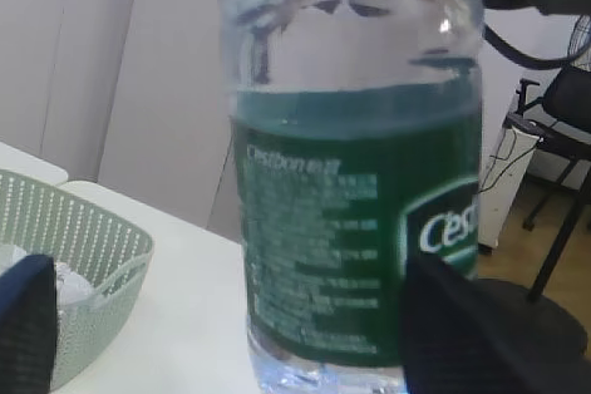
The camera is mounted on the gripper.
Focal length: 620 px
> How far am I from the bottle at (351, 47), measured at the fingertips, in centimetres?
approximately 5.5 centimetres
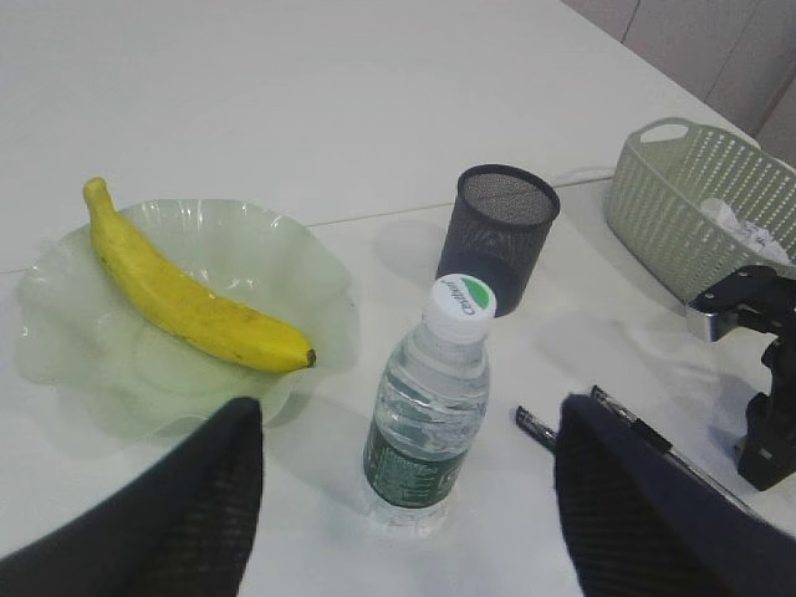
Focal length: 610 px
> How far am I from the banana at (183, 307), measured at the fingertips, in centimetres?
approximately 35.2 centimetres
